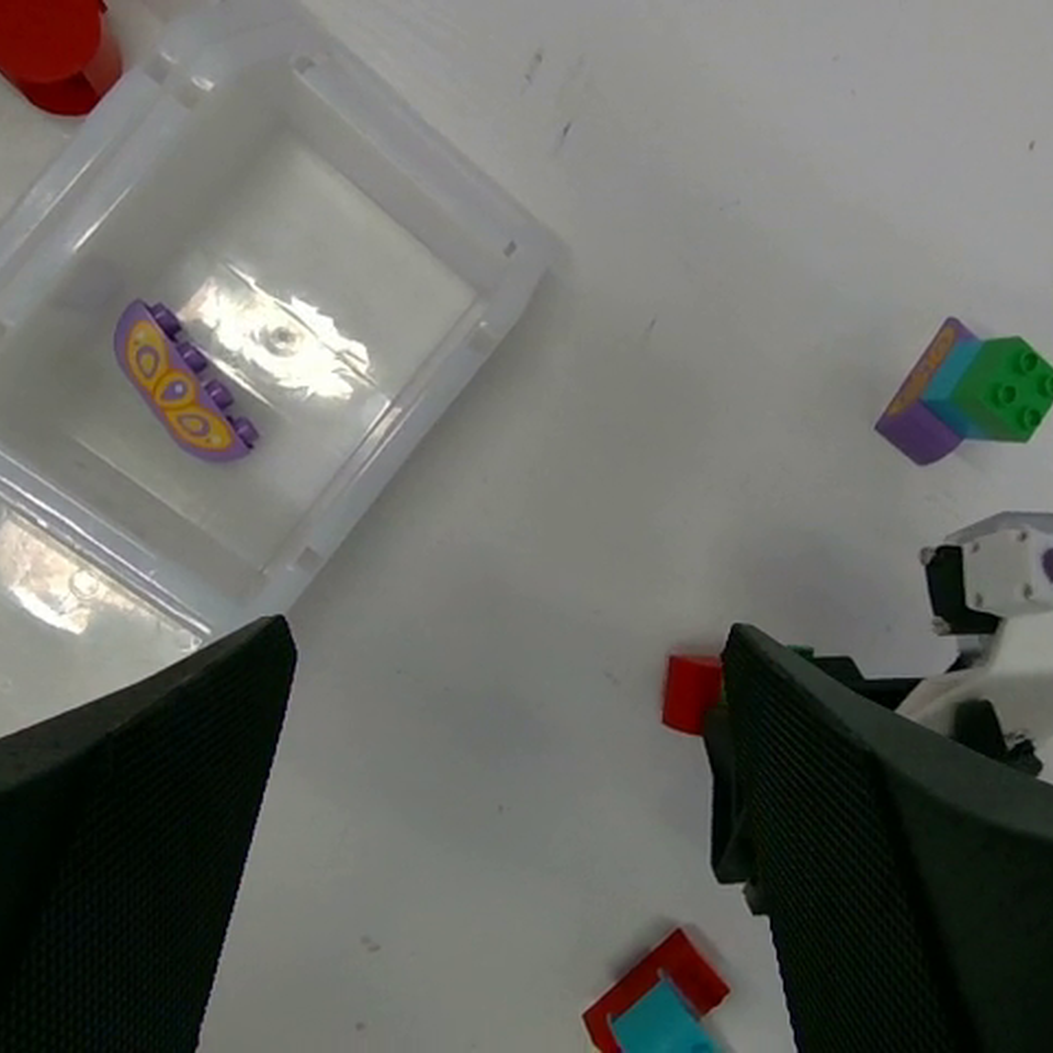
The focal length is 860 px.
Input: If the red lego at (696, 674) and the green lego at (1008, 393) got mixed up and traded places, where would the red lego at (696, 674) sit relative to the green lego at (1008, 393) afterward, right or left? Return JSON.
Output: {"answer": "right"}
Input: If the camera were pointing due north, would the red lego at (696, 674) be west or east of the purple lego at (163, 367)? Return JSON.
Output: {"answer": "east"}
Input: Which side of the photo, bottom or top, should a crop start from so that the red lego at (696, 674) disappears before the green lego at (1008, 393)? Return JSON.
Output: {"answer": "bottom"}
Input: Which direction, right or left in the image, do you nudge the green lego at (1008, 393) to move it farther from the purple lego at (163, 367)? Return JSON.
Output: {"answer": "right"}
Input: Cropping slivers off the image's upper edge, which object is lost sooner, the green lego at (1008, 393) or the red lego at (696, 674)? Return JSON.
Output: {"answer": "the green lego"}
